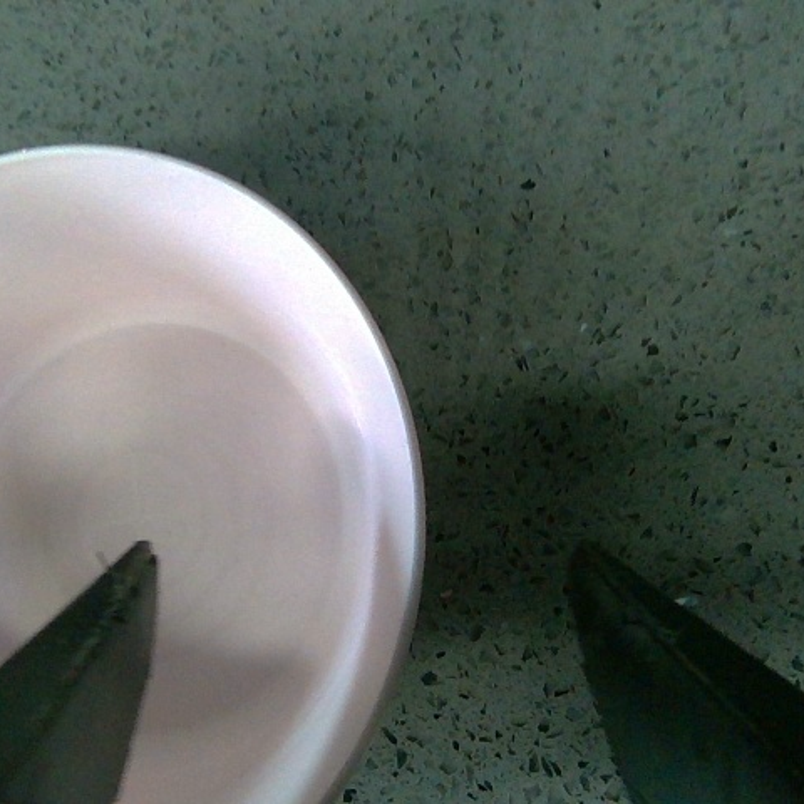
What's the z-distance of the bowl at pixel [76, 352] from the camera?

5.8 inches, roughly.

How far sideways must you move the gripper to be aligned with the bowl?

It comes to 2.3 inches to the left.

